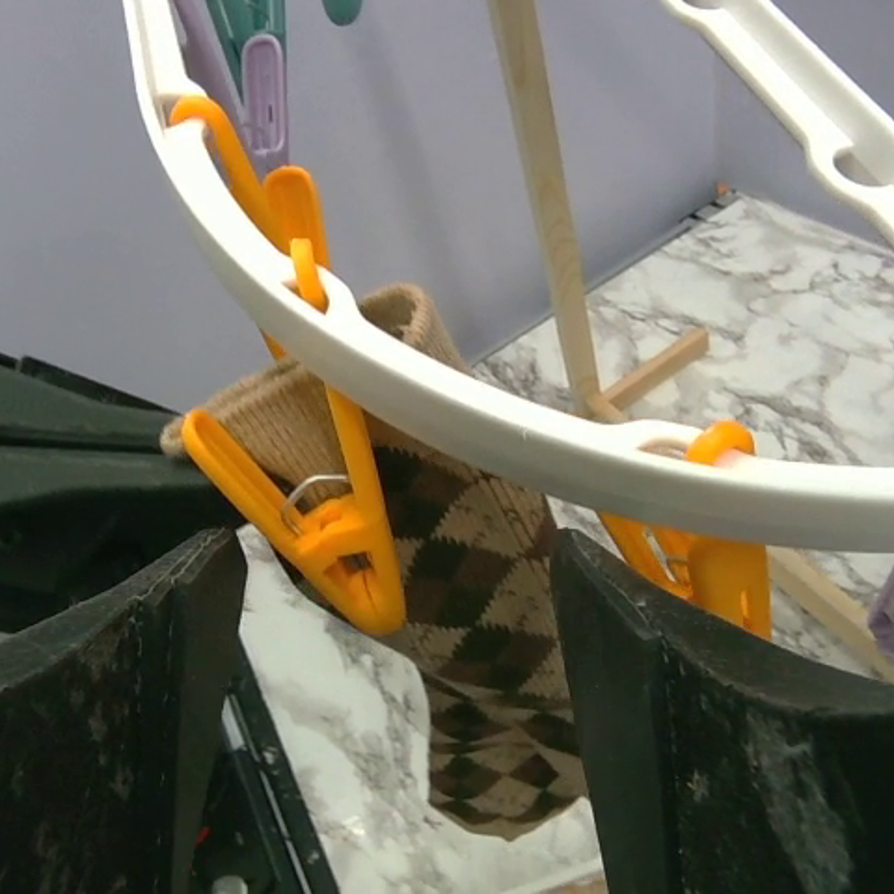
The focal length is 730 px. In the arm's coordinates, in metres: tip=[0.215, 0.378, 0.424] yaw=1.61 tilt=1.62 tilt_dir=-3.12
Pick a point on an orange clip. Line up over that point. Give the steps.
Orange clip: pixel (732, 572)
Where the gripper would land: (392, 547)
Error right in the picture ≈ 0.063 m
Error up in the picture ≈ -0.013 m
Picture right, in the arm's axes = (cos(yaw), sin(yaw)) = (cos(1.61), sin(1.61)) = (-0.039, 0.999)
Picture up, in the arm's axes = (-sin(yaw), cos(yaw)) = (-0.999, -0.039)
Move = error right × picture right + error up × picture up = 0.063 × (-0.039, 0.999) + (-0.013) × (-0.999, -0.039) = (0.011, 0.063) m
New position = tip + move = (0.215, 0.378) + (0.011, 0.063) = (0.226, 0.441) m
Distance to move = √(0.011² + 0.063²) = 0.064 m
Lined up before the move (within 0.02 m)? 0.064 ≥ 0.02, so no
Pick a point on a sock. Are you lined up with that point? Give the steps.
Sock: pixel (475, 531)
Where the gripper would land: (392, 547)
Error right in the picture ≈ 0.014 m
Error up in the picture ≈ 0.010 m
Picture right, in the arm's axes = (cos(yaw), sin(yaw)) = (cos(1.61), sin(1.61)) = (-0.039, 0.999)
Picture up, in the arm's axes = (-sin(yaw), cos(yaw)) = (-0.999, -0.039)
Move = error right × picture right + error up × picture up = 0.014 × (-0.039, 0.999) + 0.010 × (-0.999, -0.039) = (-0.011, 0.014) m
New position = tip + move = (0.215, 0.378) + (-0.011, 0.014) = (0.204, 0.392) m
Distance to move = √((-0.011)² + 0.014²) = 0.018 m
Lined up (within 0.02 m)? 0.018 < 0.02, so yes
